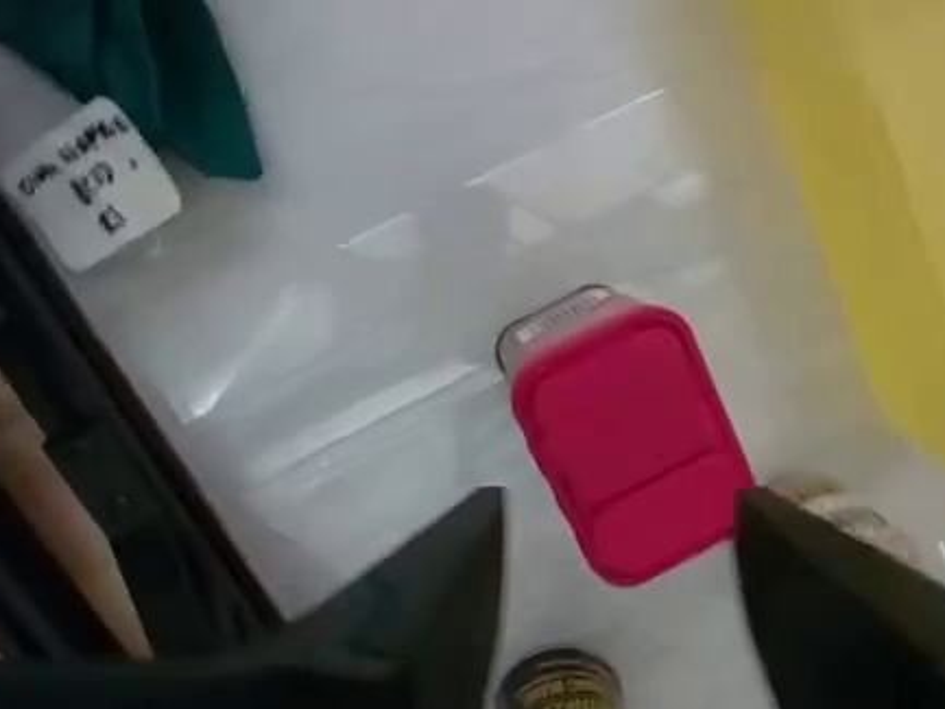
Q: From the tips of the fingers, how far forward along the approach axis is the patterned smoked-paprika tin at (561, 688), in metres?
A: About 0.10 metres.
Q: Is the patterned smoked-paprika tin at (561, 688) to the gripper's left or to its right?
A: Left.
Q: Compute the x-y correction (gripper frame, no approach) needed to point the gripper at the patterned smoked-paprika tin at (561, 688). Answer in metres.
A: Left by 0.01 metres, down by 0.12 metres.
